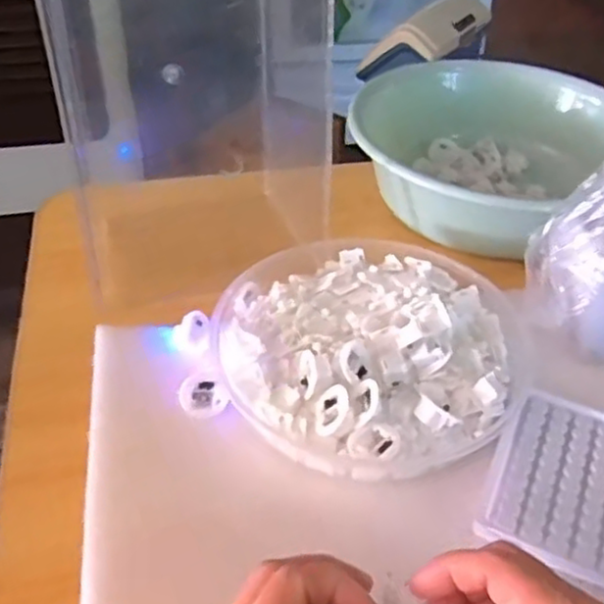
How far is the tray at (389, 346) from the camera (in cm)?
52.6
